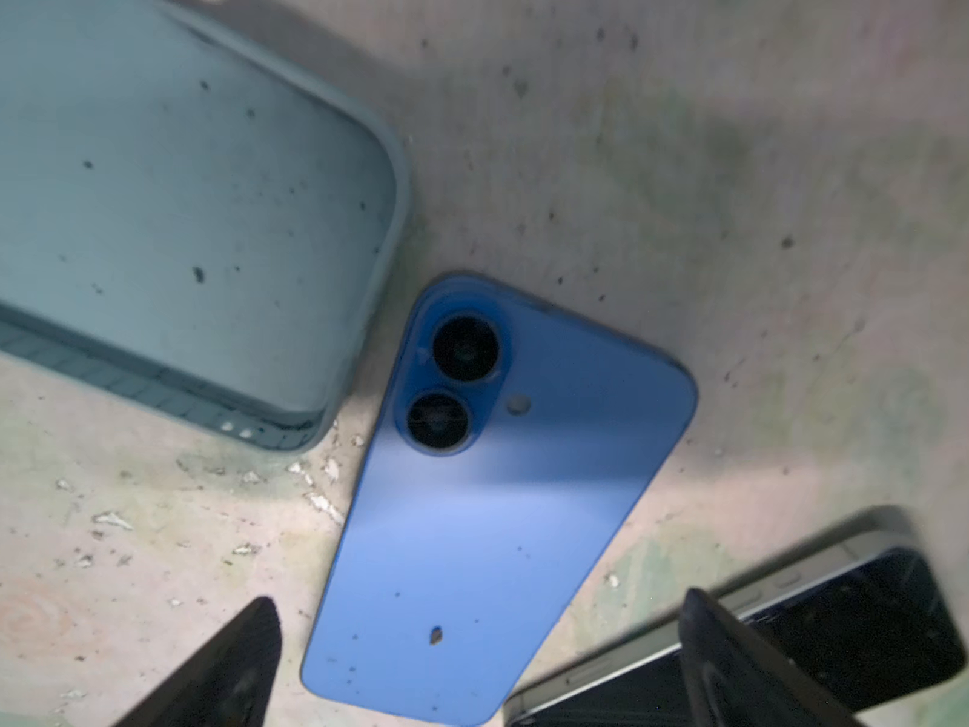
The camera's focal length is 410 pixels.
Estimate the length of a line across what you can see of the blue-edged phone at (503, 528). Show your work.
Physical size ~ 7.0 cm
Endpoints: (362, 470), (593, 565)
Size in pixels = sqrt((593 - 362)**2 + (565 - 470)**2) = 250 px
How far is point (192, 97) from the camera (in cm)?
7.8
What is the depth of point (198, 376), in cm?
10.0
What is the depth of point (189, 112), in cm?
7.9
